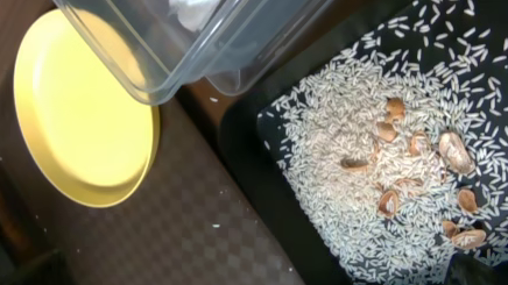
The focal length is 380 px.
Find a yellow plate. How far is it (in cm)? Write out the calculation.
Location: (89, 129)
Edges: (17, 58), (140, 181)
Size in pixels = √((140 - 17)² + (181 - 58)²) = 174 px
Real size ≈ 17.5 cm
Distance = focal length × real size / size in pixels = 380 × 17.5 / 174 = 38.2 cm
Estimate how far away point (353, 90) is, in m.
0.250
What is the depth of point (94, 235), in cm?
41.3
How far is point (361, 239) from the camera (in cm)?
27.2
